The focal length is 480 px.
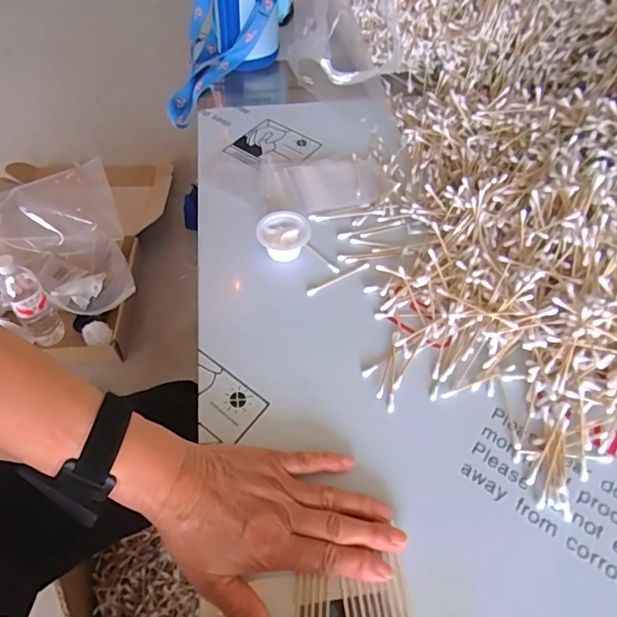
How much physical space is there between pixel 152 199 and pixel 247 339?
0.893 m

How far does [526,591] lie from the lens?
35.4 cm

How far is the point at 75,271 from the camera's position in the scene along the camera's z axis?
0.974m

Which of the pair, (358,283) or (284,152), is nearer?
(358,283)

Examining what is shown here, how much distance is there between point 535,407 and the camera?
0.423m

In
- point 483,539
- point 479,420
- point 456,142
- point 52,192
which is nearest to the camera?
point 483,539

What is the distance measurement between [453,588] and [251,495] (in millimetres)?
152

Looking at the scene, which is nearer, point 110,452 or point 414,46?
point 110,452

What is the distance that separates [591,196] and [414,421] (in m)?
0.256

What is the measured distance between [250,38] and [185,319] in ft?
1.881

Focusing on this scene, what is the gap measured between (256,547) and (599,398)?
29.5 centimetres

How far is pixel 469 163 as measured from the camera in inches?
22.12

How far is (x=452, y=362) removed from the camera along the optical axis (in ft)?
1.443

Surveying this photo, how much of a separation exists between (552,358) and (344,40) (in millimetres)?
538

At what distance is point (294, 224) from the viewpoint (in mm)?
498

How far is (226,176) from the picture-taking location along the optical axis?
1.883 ft

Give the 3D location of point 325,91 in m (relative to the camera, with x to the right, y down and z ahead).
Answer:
(0.022, -0.298, 0.649)

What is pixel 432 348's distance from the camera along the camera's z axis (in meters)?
0.450

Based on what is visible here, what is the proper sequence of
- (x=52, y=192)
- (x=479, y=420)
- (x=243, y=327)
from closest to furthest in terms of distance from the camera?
1. (x=479, y=420)
2. (x=243, y=327)
3. (x=52, y=192)

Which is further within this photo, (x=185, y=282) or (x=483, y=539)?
(x=185, y=282)

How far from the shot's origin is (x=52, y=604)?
2.268 feet

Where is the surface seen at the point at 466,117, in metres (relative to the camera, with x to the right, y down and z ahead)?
(0.185, -0.227, 0.575)

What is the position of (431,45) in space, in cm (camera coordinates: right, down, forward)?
(15.8, -34.2, 62.1)
